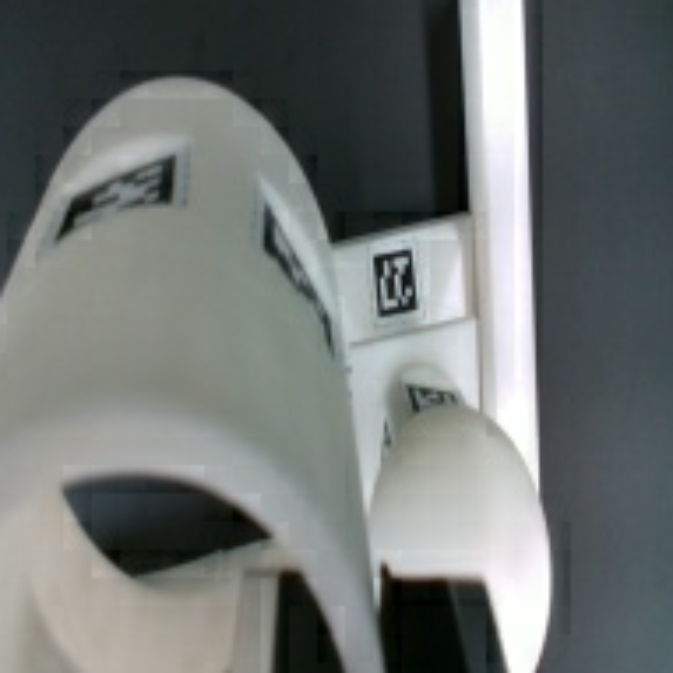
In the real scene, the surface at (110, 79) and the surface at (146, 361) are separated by 247 mm, point to point.
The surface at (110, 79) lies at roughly 278 mm from the camera.
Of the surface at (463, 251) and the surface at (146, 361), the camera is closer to the surface at (146, 361).
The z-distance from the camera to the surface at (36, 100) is 278 mm.
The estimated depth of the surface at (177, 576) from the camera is 312 mm.
